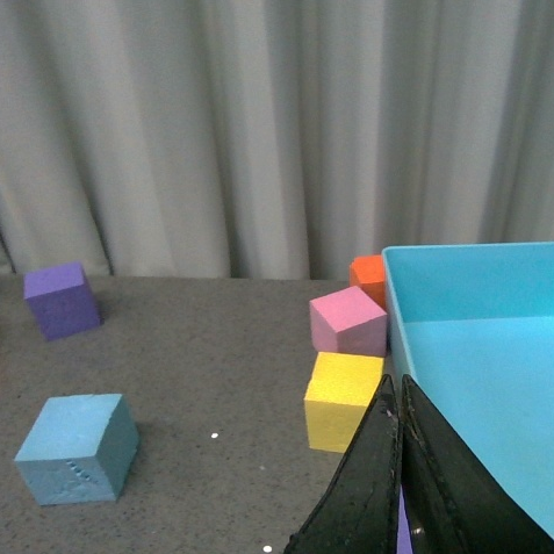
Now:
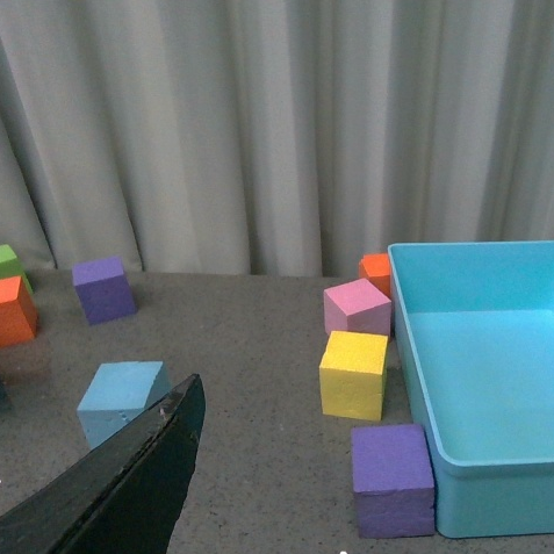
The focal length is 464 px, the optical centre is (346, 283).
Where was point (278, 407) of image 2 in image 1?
[258, 440]
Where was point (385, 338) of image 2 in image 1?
[379, 359]
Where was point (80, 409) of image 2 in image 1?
[18, 459]
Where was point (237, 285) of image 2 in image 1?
[215, 290]
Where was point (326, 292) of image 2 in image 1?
[313, 303]
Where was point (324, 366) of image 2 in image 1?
[310, 398]
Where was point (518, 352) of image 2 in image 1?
[529, 368]
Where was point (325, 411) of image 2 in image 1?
[313, 445]
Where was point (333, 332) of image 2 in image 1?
[321, 353]
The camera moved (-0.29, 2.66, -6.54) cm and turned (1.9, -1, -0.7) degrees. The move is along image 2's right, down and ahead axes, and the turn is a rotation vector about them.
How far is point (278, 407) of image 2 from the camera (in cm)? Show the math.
Same point in image 1: (258, 440)
Lens distortion: small
Corrected for the turn = (258, 440) rotated by (-1.9, 1, 0.7) degrees = (263, 456)
Disparity in y = 456 − 407 = 49 px
Pixels from centre = 456 − 283 = 173 px
Depth = (focal length × move down − pixels from centre × move ahead) / disparity = (464 × 2.66 − 173 × (-6.54)) / 49 = (1234.24 − (-1131.42)) / 49 = 2365.66 / 49 = 48.3 cm
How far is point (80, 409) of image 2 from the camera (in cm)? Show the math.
Same point in image 1: (18, 459)
Lens distortion: small
Corrected for the turn = (18, 459) rotated by (-1.9, 1, 0.7) degrees = (24, 471)
Disparity in y = 471 − 409 = 62 px
Pixels from centre = 471 − 283 = 188 px
Depth = (focal length × move down − pixels from centre × move ahead) / disparity = (464 × 2.66 − 188 × (-6.54)) / 62 = (1234.24 − (-1229.52)) / 62 = 2463.76 / 62 = 39.7 cm
